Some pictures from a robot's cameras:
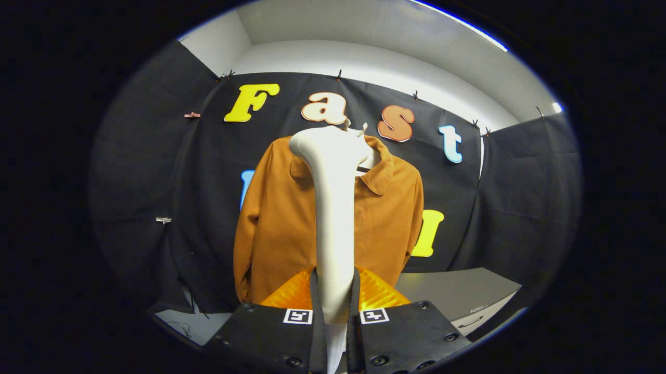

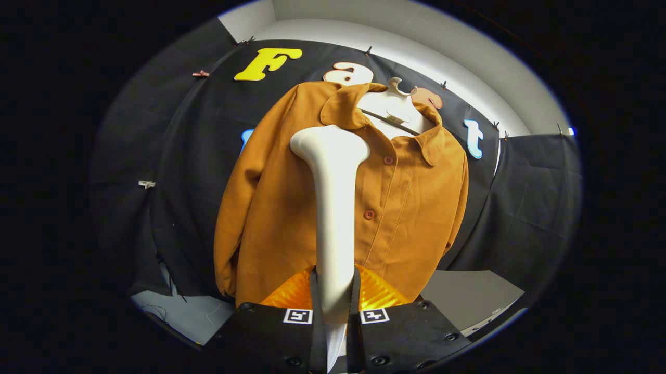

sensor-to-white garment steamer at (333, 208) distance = 5 inches
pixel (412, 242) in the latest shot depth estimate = 10 inches
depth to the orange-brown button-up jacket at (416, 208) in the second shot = 10 inches
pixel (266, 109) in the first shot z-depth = 29 inches
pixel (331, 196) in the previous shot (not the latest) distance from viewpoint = 5 inches
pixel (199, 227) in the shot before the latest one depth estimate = 26 inches
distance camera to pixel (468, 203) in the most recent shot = 29 inches
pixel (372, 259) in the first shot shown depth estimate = 14 inches
